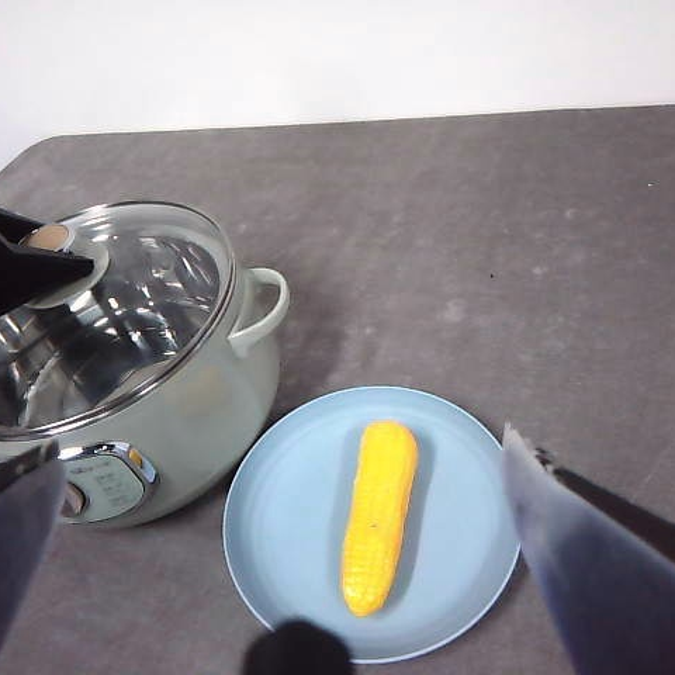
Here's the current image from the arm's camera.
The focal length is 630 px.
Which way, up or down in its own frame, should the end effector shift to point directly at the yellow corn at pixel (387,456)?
down

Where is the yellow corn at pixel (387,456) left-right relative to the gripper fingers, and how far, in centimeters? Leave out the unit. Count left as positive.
-6.8

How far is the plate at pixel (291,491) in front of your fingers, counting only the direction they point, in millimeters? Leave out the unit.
277

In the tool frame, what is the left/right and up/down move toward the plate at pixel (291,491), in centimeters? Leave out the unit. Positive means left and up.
[-0.3, -20.3]

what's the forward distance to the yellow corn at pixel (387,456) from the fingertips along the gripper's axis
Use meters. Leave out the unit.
0.254

